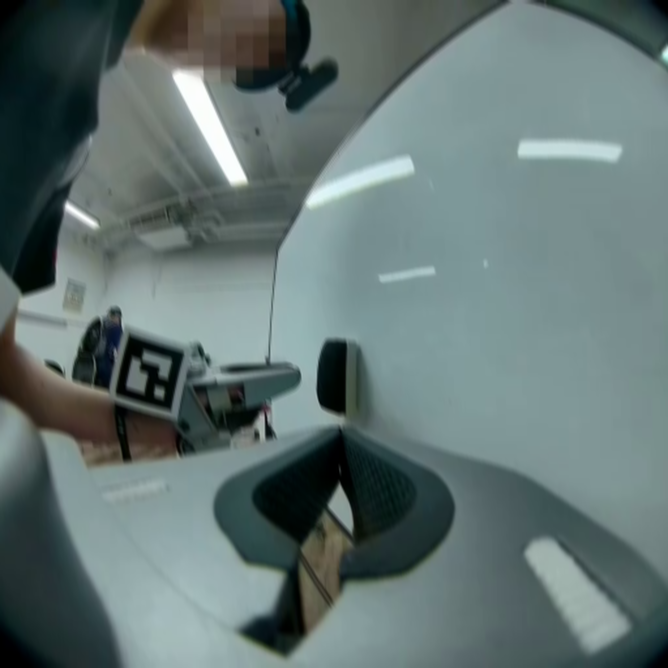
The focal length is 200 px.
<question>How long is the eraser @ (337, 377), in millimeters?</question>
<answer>114 millimeters.</answer>
